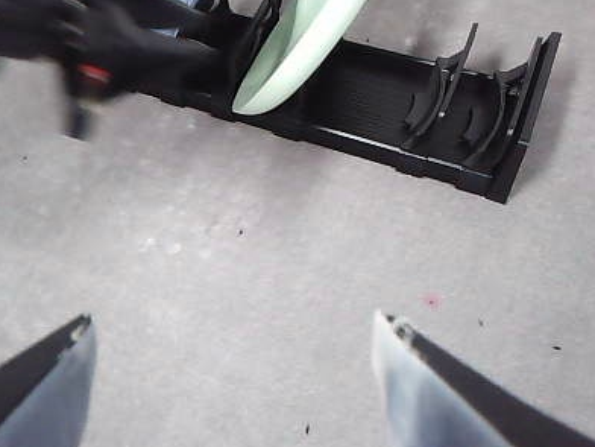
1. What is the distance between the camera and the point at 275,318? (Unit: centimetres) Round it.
52 centimetres, roughly.
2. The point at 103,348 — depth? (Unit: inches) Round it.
Looks like 20 inches.
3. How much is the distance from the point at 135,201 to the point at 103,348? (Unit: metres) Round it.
Straight line: 0.13 metres.
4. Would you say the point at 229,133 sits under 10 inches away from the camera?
no
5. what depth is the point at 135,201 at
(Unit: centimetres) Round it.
58 centimetres.
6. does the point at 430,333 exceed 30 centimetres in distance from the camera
yes
